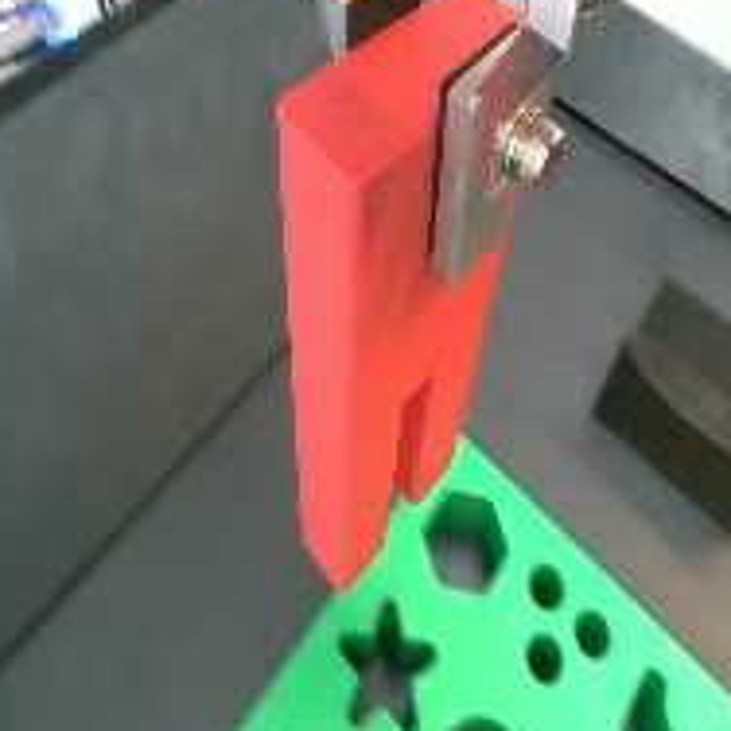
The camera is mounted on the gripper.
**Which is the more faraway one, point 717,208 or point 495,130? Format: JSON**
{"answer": "point 717,208"}

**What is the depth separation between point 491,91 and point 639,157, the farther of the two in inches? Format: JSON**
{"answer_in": 19.1}

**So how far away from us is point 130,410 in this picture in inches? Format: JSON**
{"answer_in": 17.0}

